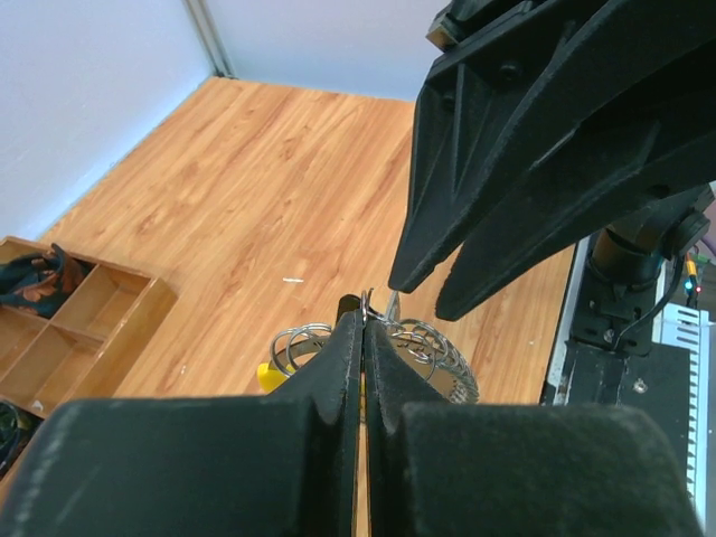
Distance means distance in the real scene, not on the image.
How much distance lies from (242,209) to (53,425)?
1.984ft

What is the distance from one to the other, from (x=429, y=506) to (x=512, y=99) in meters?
0.14

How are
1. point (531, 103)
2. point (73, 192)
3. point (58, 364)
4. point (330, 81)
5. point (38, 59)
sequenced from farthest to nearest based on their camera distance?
point (330, 81)
point (73, 192)
point (38, 59)
point (58, 364)
point (531, 103)

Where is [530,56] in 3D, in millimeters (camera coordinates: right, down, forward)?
(49, -63, 127)

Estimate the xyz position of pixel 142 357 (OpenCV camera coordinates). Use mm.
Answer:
(-251, 96, 490)

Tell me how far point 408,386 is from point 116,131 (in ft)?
2.69

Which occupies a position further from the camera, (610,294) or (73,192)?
(73,192)

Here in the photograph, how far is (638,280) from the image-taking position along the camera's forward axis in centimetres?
42.7

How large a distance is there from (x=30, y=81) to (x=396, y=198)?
0.54 meters

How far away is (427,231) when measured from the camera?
0.15 meters

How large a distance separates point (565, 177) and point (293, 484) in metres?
0.12

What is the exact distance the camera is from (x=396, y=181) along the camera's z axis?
601 millimetres

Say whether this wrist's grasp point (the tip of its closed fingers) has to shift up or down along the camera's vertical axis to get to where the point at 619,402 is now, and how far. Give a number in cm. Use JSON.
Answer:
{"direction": "down", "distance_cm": 9.8}

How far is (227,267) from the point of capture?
55.1 cm

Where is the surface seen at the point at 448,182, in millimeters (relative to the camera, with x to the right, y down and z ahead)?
(28, -31, 149)

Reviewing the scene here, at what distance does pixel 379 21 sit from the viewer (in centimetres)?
68.9

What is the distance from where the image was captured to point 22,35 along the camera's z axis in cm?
58.3

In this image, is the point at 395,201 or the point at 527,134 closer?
the point at 527,134

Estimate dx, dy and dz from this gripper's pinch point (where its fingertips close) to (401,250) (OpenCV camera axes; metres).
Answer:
(0.014, -0.027, 0.009)

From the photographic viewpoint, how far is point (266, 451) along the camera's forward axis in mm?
32

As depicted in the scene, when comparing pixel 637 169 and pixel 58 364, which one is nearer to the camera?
pixel 637 169

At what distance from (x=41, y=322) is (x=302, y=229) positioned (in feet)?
1.04

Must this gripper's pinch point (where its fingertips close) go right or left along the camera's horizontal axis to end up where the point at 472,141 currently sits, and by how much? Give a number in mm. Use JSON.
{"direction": "right", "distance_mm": 36}

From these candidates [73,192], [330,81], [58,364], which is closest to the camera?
[58,364]

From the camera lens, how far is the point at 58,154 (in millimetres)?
658

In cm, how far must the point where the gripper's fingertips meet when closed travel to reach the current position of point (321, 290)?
36.4

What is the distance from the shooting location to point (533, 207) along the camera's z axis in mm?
137
